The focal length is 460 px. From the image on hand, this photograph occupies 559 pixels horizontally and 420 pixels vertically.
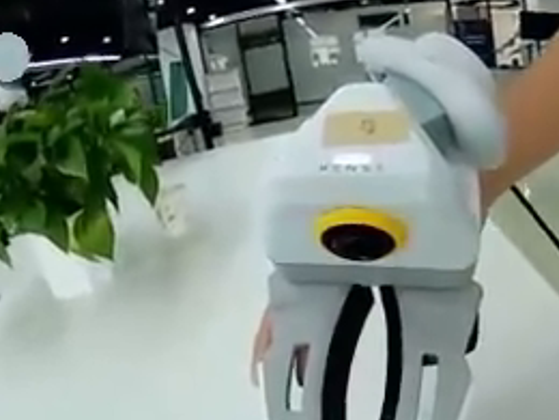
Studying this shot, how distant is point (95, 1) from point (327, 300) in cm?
533.1

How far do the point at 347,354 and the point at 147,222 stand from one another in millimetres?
856

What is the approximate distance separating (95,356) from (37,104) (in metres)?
0.39

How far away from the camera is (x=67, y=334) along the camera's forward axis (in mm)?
539

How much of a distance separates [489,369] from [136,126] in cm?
53.5

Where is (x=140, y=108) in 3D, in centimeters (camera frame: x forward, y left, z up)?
(63.9, 20.4, 15.4)

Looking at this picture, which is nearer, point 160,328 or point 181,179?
point 160,328

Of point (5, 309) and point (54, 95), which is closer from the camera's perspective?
point (54, 95)

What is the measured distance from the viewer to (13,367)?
488 millimetres

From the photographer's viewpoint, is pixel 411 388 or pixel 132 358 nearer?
pixel 411 388

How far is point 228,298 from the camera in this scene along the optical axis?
0.53 m

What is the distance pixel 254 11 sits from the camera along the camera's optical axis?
5.93 metres

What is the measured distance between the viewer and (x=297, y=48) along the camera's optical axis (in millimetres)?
5975

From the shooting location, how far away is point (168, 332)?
48.7cm

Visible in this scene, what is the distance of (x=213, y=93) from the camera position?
6286 mm

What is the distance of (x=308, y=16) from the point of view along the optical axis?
583.7 centimetres

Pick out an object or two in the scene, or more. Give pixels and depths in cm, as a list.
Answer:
- potted plant [48, 171]: 53.0 cm

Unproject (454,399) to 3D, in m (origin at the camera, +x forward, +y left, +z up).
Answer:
(0.145, -0.063, -0.067)
